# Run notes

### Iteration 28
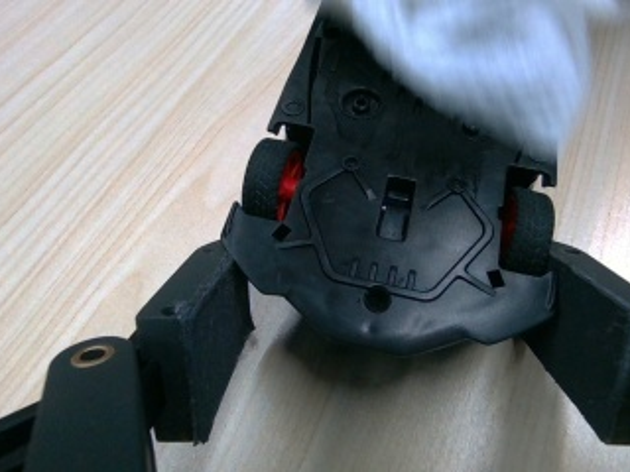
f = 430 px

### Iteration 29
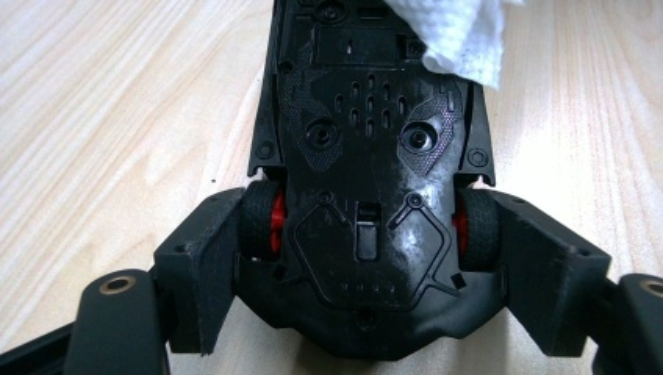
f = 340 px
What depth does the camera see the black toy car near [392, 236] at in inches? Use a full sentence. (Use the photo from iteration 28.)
The distance between the lens and the black toy car near [392, 236] is 3.2 inches.
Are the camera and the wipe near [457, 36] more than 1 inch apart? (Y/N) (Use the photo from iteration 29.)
Y
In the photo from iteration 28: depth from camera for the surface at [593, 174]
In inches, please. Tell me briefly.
The depth at the surface at [593, 174] is 4.7 inches.
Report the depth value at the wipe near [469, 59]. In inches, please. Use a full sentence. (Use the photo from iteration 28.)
The wipe near [469, 59] has a depth from the camera of 3.2 inches.
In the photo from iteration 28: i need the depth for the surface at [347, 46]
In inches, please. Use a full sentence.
The z-distance from the camera to the surface at [347, 46] is 3.7 inches.
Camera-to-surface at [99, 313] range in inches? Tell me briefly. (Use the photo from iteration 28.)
The surface at [99, 313] is at a depth of 5.1 inches.
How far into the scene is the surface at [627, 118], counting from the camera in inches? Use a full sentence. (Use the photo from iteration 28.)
The estimated depth of the surface at [627, 118] from the camera is 5.0 inches.
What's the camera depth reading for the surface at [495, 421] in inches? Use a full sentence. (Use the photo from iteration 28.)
The image puts the surface at [495, 421] at a depth of 3.7 inches.
